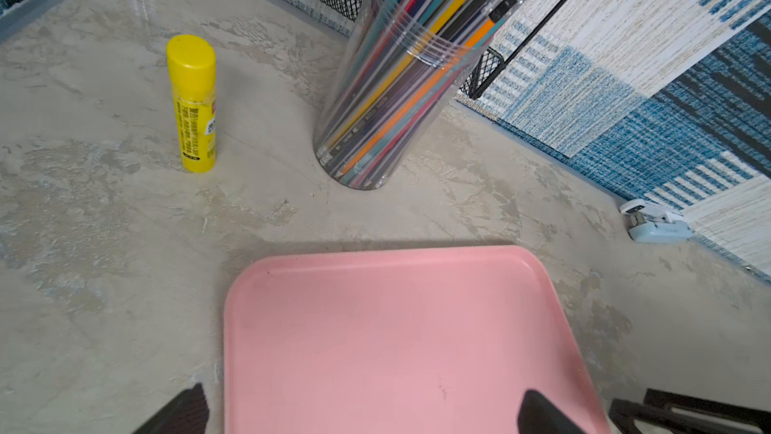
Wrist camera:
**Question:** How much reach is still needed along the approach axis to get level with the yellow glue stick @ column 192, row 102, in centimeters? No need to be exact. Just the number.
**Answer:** 14

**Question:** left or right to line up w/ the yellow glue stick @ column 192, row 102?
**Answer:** left

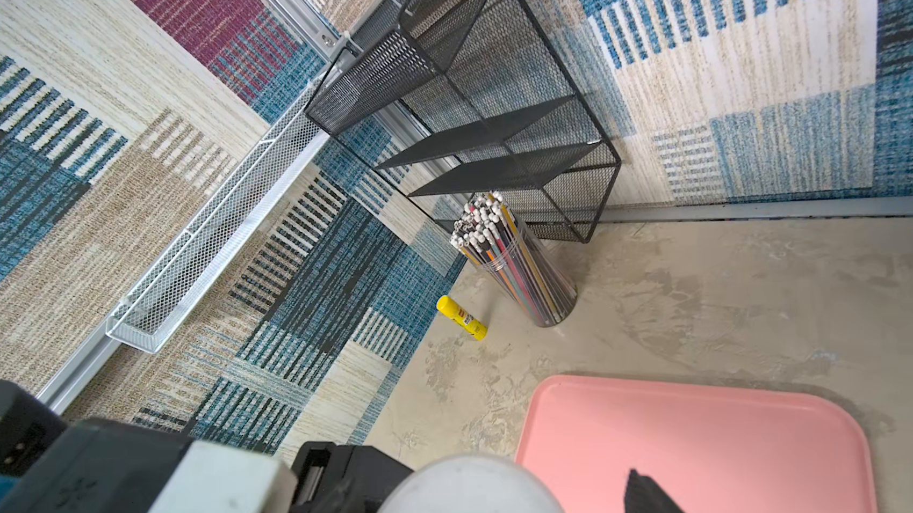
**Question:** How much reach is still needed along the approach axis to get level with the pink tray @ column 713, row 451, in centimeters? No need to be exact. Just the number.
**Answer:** 17

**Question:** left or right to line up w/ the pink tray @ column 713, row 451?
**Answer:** right

